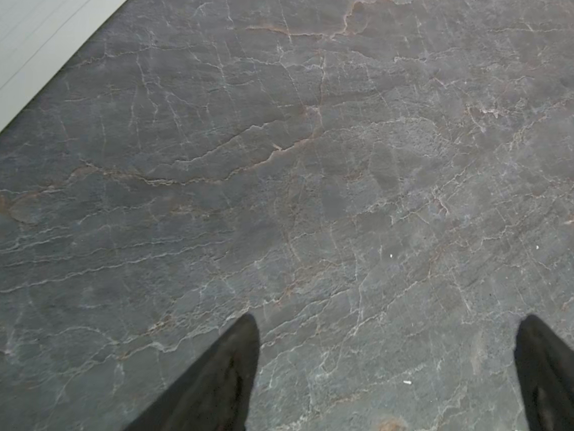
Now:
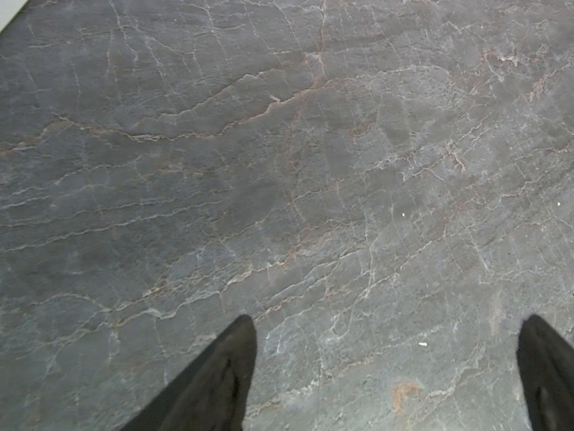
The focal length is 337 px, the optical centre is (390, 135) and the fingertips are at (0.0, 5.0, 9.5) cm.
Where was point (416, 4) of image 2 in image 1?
[406, 62]
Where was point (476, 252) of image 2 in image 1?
[459, 293]
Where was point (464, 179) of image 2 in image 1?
[448, 223]
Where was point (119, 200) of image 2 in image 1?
[133, 239]
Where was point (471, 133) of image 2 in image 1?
[455, 179]
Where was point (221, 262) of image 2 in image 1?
[221, 299]
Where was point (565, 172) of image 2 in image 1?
[543, 216]
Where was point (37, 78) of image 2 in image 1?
[69, 129]
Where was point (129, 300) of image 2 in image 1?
[136, 333]
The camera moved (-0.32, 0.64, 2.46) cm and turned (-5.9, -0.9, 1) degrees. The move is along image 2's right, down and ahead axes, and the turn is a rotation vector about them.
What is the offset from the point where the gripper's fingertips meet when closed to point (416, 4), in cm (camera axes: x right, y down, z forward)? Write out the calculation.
Match in image 1: (406, 62)
Lens distortion: small, but non-square pixels can throw off triangulation
Depth by eye ≈ 27.1 cm
Right of the camera ≈ 2.1 cm
Down from the camera ≈ -9.9 cm
Offset = (right, down, depth) - fingertips = (2.1, -9.9, 27.1) - (0.0, 5.0, 9.5) = (2.1, -14.9, 17.6) cm
Between the fingers? no
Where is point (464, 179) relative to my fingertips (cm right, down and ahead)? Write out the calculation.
Match in image 1: (448, 223)
Lens distortion: small
Without the rotation = (448, 223) rotated by (5.9, 0.9, -1) degrees = (453, 186)
Parallax in x = 453 - 464 = -11 px
Pixels from centre = 453 - 390 = 63 px
Depth = (focal length · move right - pixels from centre · move ahead) / parallax = (337 · (-0.32) - 63 · 2.46) / (-11) = (-107.84 - 154.98) / (-11) = -262.82 / (-11) = 23.9 cm
Right of the camera ≈ 5.3 cm
Down from the camera ≈ 2.9 cm
Offset = (right, down, depth) - fingertips = (5.3, 2.9, 23.9) - (0.0, 5.0, 9.5) = (5.3, -2.1, 14.4) cm
Between the fingers? no
